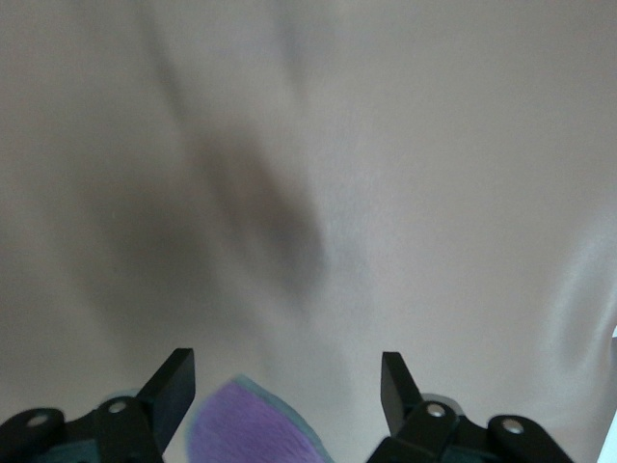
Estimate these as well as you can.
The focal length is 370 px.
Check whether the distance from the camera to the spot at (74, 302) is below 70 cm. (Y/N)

Y

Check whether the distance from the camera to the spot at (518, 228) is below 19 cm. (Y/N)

N

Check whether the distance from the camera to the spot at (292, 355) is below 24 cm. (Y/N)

N

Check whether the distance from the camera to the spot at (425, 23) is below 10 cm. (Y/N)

N

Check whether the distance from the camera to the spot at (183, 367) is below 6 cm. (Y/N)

N

